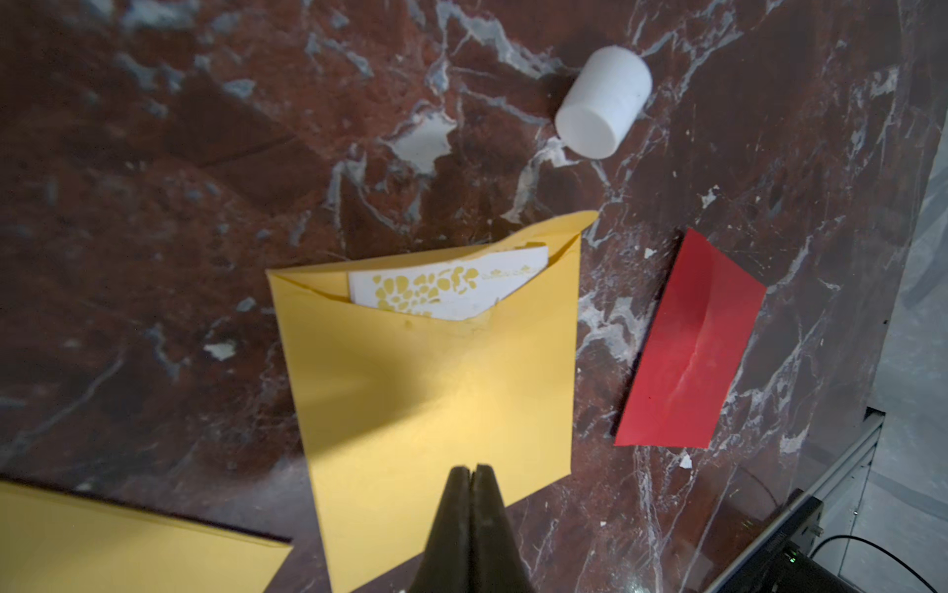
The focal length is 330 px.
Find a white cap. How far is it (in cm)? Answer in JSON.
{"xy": [610, 91], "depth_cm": 10.4}
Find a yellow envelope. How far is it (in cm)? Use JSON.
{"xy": [143, 561], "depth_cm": 8.8}
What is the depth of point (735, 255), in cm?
20.0
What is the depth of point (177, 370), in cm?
8.4
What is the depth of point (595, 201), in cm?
13.9
